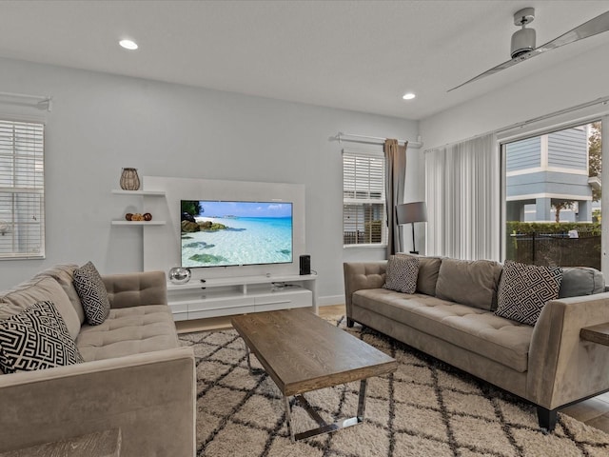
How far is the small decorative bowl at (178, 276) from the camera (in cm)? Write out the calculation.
Edges: (168, 275), (191, 275)
Physical span ≈ 23.5 cm
Span in pixels = 191 − 168 = 23 px
Focal length ≈ 360 px
Distance from the camera = focal length × physical span / span in pixels = 360 × 23.5 / 23 = 367.8 cm
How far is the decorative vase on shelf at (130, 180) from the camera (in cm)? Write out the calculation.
Edges: (129, 167), (129, 190)
Physical span ≈ 23.7 cm
Span in pixels = 190 − 167 = 23 px
Distance from the camera = focal length × physical span / span in pixels = 360 × 23.7 / 23 = 371.0 cm
